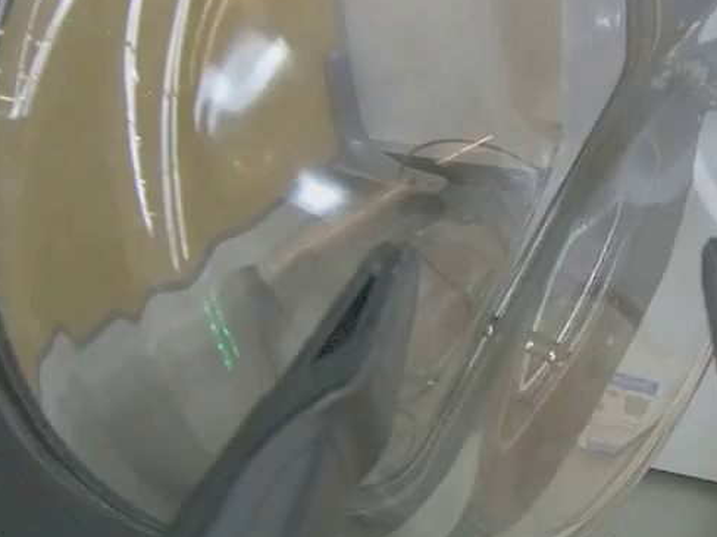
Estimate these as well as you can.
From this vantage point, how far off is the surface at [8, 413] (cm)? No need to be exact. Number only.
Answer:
21
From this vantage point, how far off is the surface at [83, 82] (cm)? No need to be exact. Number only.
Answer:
18
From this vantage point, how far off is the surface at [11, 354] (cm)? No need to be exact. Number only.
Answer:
20
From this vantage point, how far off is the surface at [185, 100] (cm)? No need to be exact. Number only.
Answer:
19
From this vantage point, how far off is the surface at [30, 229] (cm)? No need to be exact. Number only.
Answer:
19
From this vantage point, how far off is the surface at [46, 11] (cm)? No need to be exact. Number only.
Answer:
18
